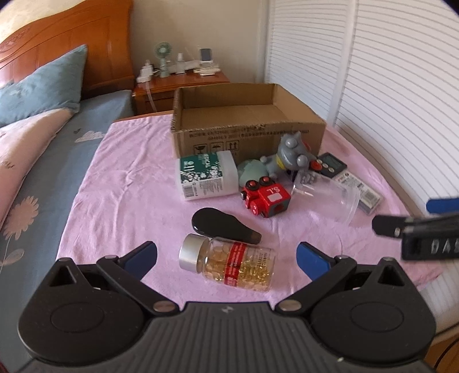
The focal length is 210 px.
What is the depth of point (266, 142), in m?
0.324
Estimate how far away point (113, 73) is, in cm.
91.1
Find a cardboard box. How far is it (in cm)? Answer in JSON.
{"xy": [241, 118], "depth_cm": 45.4}
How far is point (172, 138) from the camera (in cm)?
29.0
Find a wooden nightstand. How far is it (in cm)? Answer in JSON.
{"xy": [163, 88], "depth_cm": 89.1}
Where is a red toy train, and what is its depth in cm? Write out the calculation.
Position in the image: (265, 197)
Edge pixels: (245, 205), (283, 188)
Span in the image = sqrt((283 - 245)**2 + (205 - 188)**2) = 42 px
True span ~ 5.6 cm
Depth = focal length * true span / span in the image = 210 * 5.6 / 42 = 28.0 cm
